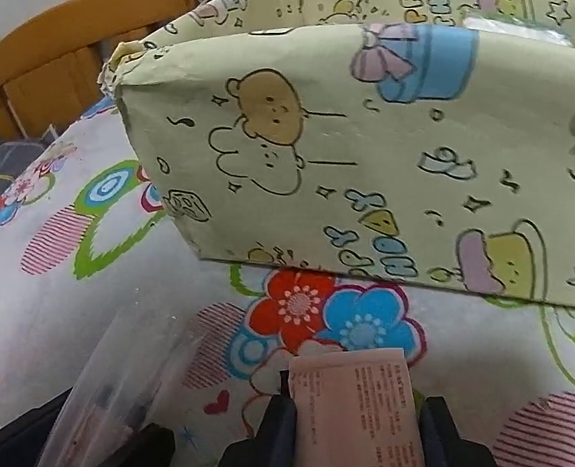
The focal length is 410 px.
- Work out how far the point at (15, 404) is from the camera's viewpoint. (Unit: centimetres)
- The camera is 15.1 cm from the point at (15, 404).
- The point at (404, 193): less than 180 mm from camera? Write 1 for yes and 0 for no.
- 1
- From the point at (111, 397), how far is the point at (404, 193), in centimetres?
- Somewhere around 11.2 cm.
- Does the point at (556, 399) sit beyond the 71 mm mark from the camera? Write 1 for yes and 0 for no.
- 1
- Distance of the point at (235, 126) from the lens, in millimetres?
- 116 mm or so.
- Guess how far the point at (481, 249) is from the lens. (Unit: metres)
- Somewhere near 0.119 m.
